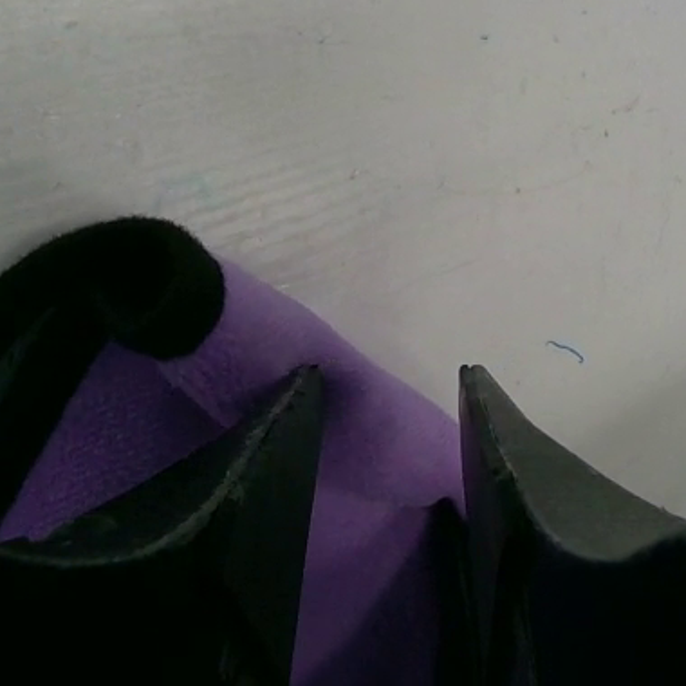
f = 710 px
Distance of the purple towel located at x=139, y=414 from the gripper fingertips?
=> Around 5.5 cm, I'd say.
